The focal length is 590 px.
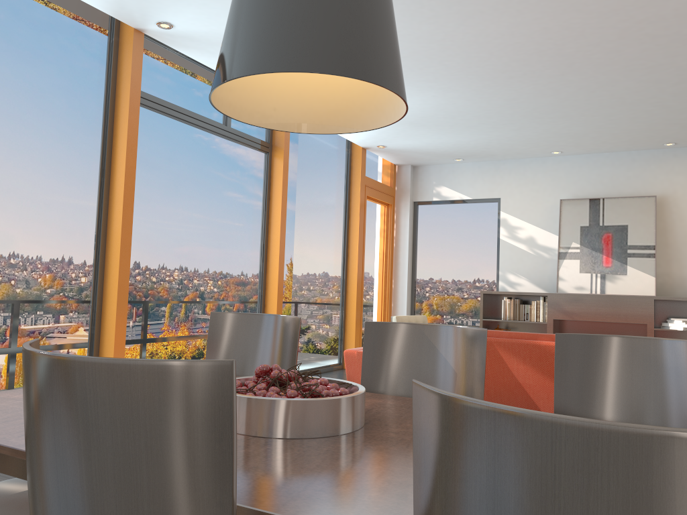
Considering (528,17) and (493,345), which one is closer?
(493,345)

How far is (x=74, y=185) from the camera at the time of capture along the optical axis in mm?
4552

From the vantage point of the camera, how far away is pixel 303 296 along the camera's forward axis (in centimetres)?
748

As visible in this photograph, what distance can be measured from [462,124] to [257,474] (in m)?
6.52

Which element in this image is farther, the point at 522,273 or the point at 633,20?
the point at 522,273

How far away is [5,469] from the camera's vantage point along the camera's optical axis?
1.33 metres

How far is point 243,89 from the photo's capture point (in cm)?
187

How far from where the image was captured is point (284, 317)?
2597 millimetres

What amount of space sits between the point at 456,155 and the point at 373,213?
59.1 inches

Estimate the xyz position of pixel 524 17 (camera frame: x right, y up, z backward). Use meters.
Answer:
(1.34, 1.73, -4.39)

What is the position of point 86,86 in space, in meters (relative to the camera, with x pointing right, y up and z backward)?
(-2.01, 1.29, -4.65)

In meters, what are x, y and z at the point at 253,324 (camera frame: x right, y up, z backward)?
(-0.40, -0.32, -2.67)

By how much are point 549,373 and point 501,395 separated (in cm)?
37

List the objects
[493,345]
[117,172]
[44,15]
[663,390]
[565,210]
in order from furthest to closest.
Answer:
[565,210], [117,172], [44,15], [493,345], [663,390]

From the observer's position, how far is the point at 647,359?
1.93 meters

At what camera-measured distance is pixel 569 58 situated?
5.09m

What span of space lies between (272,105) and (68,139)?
3.18 m

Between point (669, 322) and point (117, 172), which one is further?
point (669, 322)

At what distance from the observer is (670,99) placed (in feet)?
19.8

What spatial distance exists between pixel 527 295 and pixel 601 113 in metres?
2.89

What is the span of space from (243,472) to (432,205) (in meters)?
8.58

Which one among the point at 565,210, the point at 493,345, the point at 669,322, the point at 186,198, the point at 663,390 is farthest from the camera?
the point at 565,210

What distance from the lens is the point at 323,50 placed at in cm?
145
